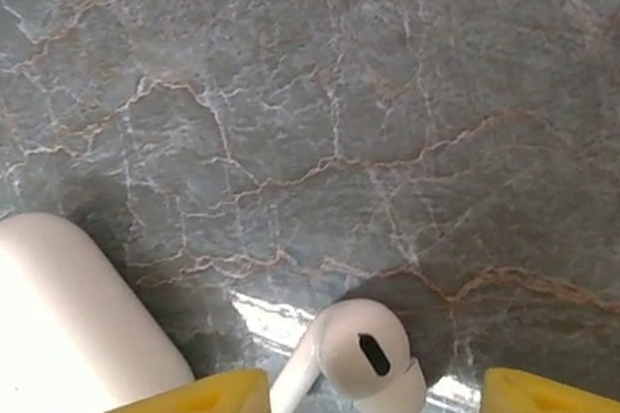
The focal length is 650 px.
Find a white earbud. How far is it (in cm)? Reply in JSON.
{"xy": [354, 343], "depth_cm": 10.2}
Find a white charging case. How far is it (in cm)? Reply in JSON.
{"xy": [50, 343], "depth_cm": 12.0}
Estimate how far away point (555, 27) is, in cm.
9.7
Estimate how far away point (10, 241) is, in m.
0.12
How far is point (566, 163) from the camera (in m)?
0.10
